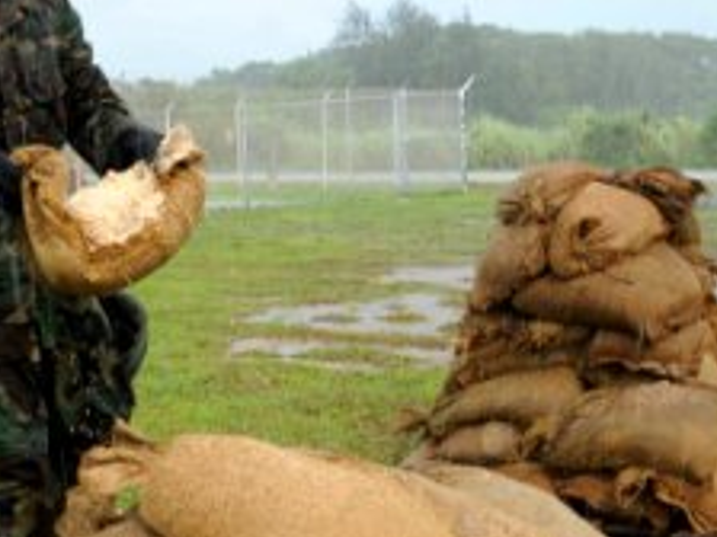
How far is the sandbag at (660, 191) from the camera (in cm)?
553.5
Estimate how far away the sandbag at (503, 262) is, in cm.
541.0
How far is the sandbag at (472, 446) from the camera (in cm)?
538.3
